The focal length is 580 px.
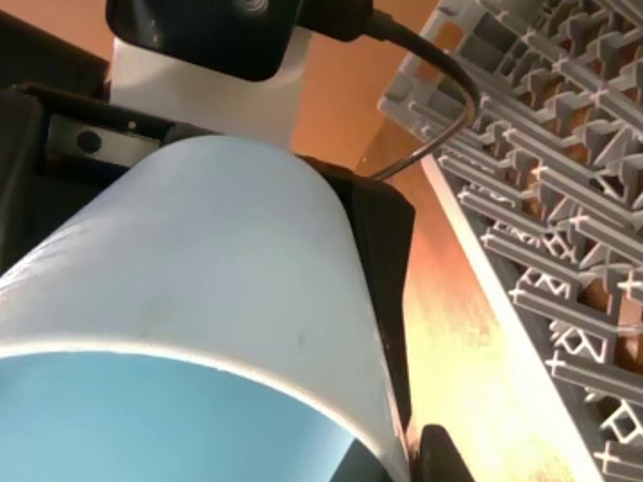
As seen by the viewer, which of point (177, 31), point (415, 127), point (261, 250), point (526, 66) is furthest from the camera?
point (415, 127)

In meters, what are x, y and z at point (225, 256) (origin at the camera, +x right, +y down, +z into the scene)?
(-0.014, 0.002, 0.089)

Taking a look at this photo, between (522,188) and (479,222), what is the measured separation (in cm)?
4.5

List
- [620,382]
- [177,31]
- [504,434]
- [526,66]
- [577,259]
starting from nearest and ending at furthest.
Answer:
[177,31] < [620,382] < [577,259] < [504,434] < [526,66]

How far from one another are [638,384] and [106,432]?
28.3cm

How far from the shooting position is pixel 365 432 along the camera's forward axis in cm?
7.1

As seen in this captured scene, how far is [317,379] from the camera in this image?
72 millimetres

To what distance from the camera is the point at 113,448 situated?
0.12 metres

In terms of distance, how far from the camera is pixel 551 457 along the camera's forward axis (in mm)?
360

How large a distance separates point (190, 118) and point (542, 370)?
0.929 ft

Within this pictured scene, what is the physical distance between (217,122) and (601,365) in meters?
0.25

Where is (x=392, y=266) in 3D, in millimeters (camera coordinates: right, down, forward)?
(18, 6, 144)

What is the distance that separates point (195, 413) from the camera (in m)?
0.13

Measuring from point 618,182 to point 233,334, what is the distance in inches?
14.75

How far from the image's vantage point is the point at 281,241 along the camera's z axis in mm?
98

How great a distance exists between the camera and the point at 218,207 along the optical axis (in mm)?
104

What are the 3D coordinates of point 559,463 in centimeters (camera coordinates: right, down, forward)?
(15.2, 14.2, 35.2)

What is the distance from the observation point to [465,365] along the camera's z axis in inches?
18.71

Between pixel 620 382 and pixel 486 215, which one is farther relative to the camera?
pixel 486 215

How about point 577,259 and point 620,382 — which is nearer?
point 620,382

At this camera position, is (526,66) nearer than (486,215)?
No

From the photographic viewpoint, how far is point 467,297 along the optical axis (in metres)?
0.50

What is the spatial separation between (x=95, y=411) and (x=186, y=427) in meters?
0.02
